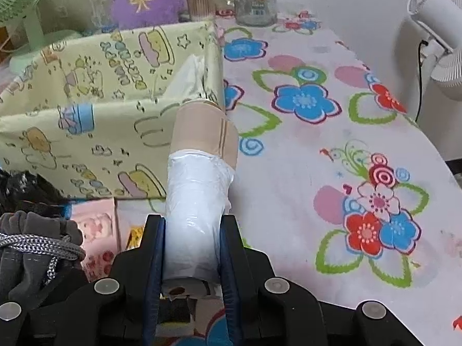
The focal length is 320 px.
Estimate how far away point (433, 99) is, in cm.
82.2
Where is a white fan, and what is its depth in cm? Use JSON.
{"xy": [451, 62], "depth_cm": 51.6}
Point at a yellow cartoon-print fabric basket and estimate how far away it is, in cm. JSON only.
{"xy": [87, 119], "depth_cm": 21.2}
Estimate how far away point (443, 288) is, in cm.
15.9
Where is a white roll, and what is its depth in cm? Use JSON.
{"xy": [199, 179], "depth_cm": 12.9}
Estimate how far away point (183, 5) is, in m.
0.58
